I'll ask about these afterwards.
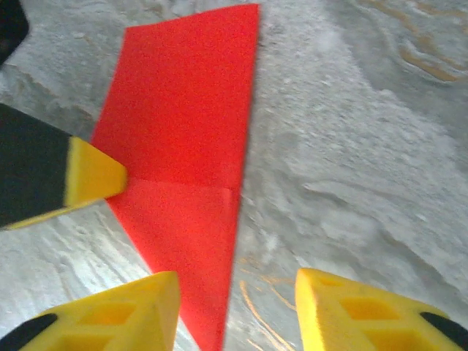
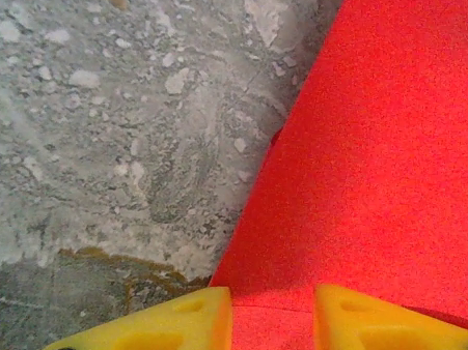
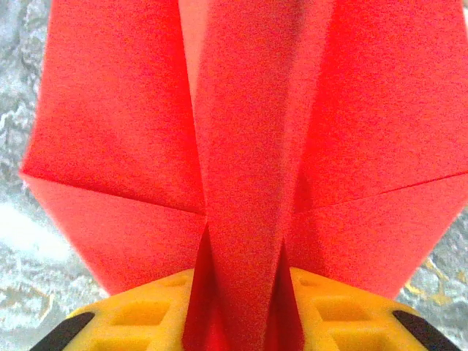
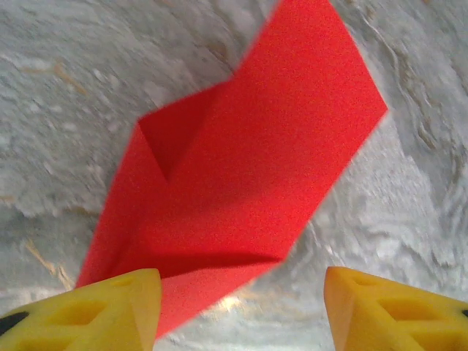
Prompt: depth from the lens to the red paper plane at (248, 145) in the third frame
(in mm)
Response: 74mm

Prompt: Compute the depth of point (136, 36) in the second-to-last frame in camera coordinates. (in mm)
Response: 77mm

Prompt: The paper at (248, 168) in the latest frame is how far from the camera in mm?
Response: 134mm

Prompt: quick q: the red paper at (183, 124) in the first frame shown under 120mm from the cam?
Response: no

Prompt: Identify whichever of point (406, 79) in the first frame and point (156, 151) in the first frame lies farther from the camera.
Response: point (156, 151) in the first frame

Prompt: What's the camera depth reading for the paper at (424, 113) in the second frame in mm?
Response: 97mm

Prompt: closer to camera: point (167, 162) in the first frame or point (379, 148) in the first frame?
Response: point (379, 148) in the first frame

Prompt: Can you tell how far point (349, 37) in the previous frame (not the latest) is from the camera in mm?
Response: 78mm

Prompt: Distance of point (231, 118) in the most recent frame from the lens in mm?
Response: 125mm

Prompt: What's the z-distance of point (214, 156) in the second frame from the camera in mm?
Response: 83mm

